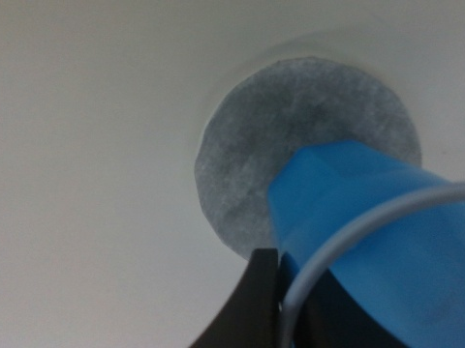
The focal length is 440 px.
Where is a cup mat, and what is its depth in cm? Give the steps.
Position in the image: (276, 136)
Endpoints: (199, 195), (390, 89)
Size in the image = sqrt((390 - 199)^2 + (195 - 89)^2) = 218 px
Actual size: about 8.1 cm
Distance = focal length * actual size / size in the image = 440 * 8.1 / 218 = 16.3 cm
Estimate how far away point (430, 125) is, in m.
0.161
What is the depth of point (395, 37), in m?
0.155
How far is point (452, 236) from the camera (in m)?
0.174
